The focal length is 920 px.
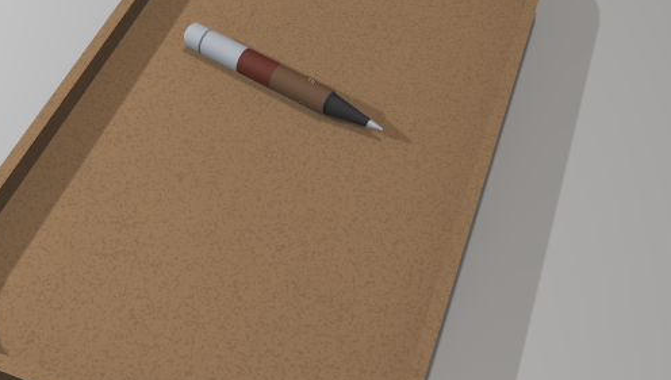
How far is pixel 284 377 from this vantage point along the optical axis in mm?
286

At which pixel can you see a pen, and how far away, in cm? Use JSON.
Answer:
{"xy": [273, 75], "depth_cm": 34.9}

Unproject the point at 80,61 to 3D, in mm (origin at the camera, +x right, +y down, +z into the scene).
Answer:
(-98, -49, 346)

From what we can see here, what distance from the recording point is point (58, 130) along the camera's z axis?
338mm

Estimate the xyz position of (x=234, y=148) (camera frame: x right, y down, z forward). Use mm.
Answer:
(-37, -16, 339)

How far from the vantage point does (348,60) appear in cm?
36.9

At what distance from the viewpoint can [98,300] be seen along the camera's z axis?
0.30m

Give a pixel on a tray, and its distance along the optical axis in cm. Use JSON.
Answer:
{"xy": [248, 203], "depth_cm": 32.4}

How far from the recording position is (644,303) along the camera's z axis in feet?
1.03

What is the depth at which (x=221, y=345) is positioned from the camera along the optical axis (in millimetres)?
291

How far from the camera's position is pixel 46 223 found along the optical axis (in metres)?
0.31

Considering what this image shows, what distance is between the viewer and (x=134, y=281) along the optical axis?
30.3 centimetres

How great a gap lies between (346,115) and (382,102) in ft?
0.07
